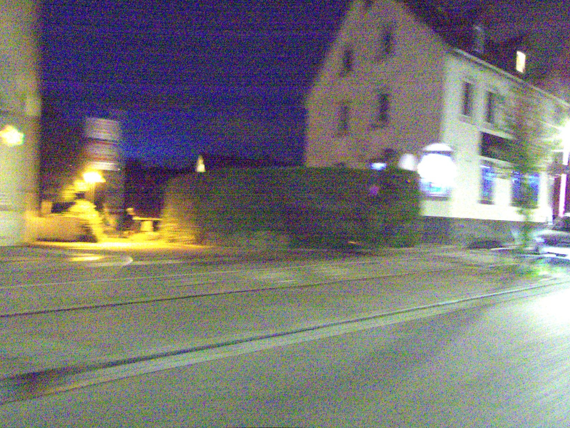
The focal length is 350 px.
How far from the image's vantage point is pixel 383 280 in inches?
286

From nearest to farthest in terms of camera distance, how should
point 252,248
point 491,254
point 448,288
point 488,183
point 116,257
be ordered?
point 448,288, point 116,257, point 252,248, point 491,254, point 488,183

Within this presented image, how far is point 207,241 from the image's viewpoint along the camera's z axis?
14.3 m

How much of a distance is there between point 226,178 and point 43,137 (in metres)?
13.8

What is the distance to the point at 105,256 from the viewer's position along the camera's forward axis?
27.0 feet

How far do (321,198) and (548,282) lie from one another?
6.15 m

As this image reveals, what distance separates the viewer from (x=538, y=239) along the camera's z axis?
38.8 ft

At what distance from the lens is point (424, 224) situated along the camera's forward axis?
48.6 ft

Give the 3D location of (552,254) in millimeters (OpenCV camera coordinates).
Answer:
(8562, 1263, 11592)

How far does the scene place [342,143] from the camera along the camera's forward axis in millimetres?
18845

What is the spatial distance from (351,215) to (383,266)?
10.7ft

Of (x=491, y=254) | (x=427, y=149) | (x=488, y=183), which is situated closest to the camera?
(x=491, y=254)

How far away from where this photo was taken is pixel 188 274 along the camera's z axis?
265 inches

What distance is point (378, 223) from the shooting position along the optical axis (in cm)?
1204

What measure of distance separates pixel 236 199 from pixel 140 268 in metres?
6.08

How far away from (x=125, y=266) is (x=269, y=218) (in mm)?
5988

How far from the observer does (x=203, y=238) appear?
15.0m

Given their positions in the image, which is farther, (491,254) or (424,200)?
(424,200)

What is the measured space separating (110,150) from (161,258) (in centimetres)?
431

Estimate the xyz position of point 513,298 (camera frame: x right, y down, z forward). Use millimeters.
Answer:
(4115, 1459, 6480)

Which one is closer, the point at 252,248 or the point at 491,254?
the point at 252,248

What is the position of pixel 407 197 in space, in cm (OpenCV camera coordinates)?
(432, -55, 1264)

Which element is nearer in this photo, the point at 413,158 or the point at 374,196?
the point at 374,196
